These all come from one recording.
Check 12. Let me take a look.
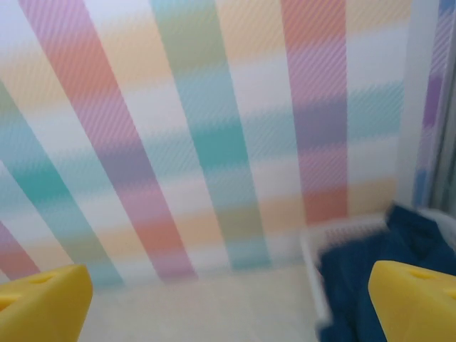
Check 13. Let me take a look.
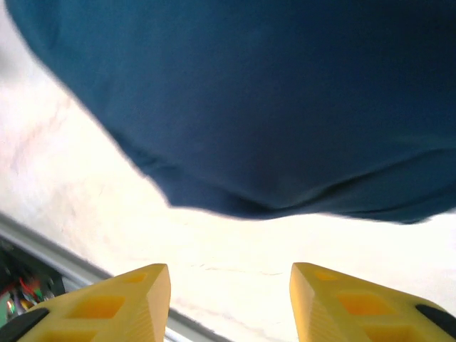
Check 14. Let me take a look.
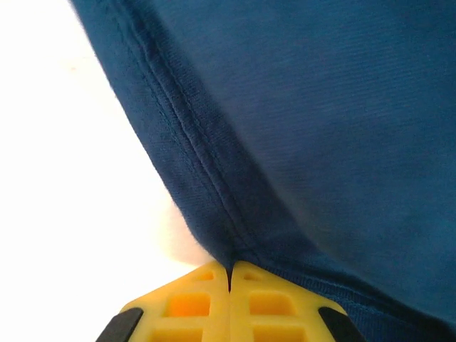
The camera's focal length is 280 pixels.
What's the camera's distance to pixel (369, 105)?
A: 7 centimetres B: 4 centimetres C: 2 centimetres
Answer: A
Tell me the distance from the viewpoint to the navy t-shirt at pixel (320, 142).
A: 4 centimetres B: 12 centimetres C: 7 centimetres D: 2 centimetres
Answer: C
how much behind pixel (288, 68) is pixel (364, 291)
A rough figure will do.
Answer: 3 centimetres
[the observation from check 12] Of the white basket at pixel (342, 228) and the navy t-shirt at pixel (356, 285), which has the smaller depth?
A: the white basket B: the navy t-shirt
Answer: B
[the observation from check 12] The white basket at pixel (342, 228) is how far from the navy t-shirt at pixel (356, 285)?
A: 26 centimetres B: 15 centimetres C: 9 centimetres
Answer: B
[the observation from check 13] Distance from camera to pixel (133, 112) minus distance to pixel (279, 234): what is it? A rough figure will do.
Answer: -3 centimetres
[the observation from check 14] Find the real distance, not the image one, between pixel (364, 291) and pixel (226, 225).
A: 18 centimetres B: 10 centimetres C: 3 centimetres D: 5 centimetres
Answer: D
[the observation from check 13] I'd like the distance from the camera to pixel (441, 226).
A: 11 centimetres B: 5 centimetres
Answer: A
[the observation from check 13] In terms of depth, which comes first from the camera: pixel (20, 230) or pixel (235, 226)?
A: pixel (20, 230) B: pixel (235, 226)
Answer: B
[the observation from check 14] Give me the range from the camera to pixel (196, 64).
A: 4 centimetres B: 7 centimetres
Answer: B
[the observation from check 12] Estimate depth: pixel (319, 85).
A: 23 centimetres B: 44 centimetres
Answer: B
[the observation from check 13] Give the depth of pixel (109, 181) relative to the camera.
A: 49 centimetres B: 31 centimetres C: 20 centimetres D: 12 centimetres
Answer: C
